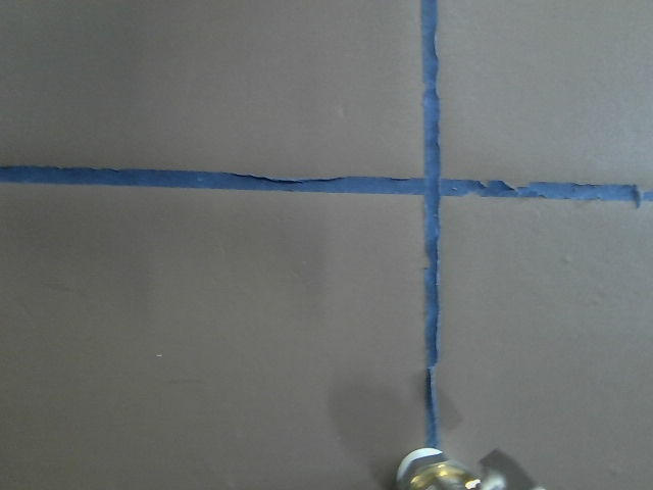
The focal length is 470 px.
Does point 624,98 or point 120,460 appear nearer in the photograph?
point 120,460

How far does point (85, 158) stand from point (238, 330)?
13.1 centimetres

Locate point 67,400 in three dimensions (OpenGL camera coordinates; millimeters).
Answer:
(-145, -85, -264)

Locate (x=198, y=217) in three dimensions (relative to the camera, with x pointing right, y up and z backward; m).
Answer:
(-0.074, 0.017, -0.273)

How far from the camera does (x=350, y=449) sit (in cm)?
27.0

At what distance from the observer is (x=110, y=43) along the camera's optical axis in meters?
0.274

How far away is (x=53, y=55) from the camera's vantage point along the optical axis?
27.2 centimetres

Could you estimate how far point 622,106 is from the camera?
0.288 m

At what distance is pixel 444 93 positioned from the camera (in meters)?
0.283

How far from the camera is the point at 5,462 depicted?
26.0 cm

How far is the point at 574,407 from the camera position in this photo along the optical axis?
278mm

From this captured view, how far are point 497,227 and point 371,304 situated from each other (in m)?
0.088

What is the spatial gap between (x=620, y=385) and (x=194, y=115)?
0.297m

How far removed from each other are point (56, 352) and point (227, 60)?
0.631 ft

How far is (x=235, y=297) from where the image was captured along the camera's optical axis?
27.2cm

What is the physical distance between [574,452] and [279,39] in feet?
0.979

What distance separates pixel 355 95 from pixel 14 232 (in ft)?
0.688

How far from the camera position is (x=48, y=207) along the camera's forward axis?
0.881 feet

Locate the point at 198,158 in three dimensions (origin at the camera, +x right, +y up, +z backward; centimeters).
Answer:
(-7.4, 5.1, -27.4)
